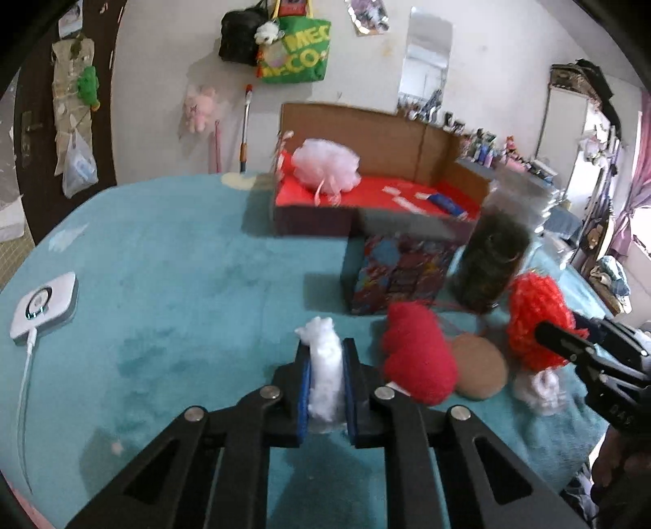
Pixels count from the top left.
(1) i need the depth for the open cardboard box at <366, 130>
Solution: I'd estimate 40.3 cm.
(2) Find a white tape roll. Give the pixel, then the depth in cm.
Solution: I don't see the white tape roll anywhere in the frame.
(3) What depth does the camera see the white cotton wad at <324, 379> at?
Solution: Roughly 9.4 cm.
